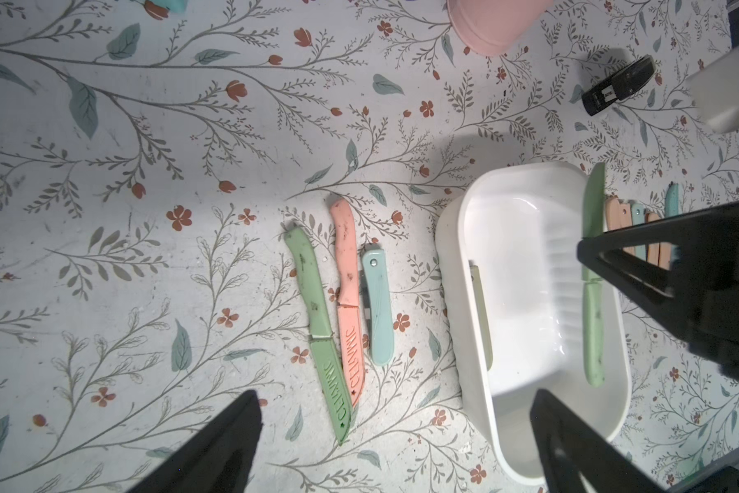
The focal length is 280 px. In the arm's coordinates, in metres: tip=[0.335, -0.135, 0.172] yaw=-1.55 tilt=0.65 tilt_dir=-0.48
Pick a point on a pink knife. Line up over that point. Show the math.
Pink knife: at (349, 317)
Spot straight below the gripper: (335, 325)
Gap right in the image ≈ 0.012 m
Gap up in the image ≈ 0.007 m
Image right, in the arm's axes = (cos(yaw), sin(yaw)) = (cos(-1.55), sin(-1.55)) = (0.021, -1.000)
Image up, in the arm's axes = (-sin(yaw), cos(yaw)) = (1.000, 0.021)
Move = gap right × image right + gap up × image up = 0.012 × (0.021, -1.000) + 0.007 × (1.000, 0.021) = (0.007, -0.012) m
Goal = tip + move = (0.335, -0.135) + (0.007, -0.012) = (0.342, -0.147) m
Distance to move = √(0.007² + (-0.012)²) = 0.014 m
Lined up before the move (within 0.02 m)? 0.014 < 0.02, so yes
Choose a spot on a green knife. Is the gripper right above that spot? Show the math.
Green knife: at (308, 276)
Spot straight below the gripper: (335, 325)
Gap right in the image ≈ -0.023 m
Gap up in the image ≈ 0.039 m
Image right, in the arm's axes = (cos(yaw), sin(yaw)) = (cos(-1.55), sin(-1.55)) = (0.021, -1.000)
Image up, in the arm's axes = (-sin(yaw), cos(yaw)) = (1.000, 0.021)
Move = gap right × image right + gap up × image up = -0.023 × (0.021, -1.000) + 0.039 × (1.000, 0.021) = (0.039, 0.024) m
Goal = tip + move = (0.335, -0.135) + (0.039, 0.024) = (0.374, -0.111) m
Distance to move = √(0.039² + 0.024²) = 0.046 m
Lined up (within 0.02 m)? 0.046 ≥ 0.02, so no
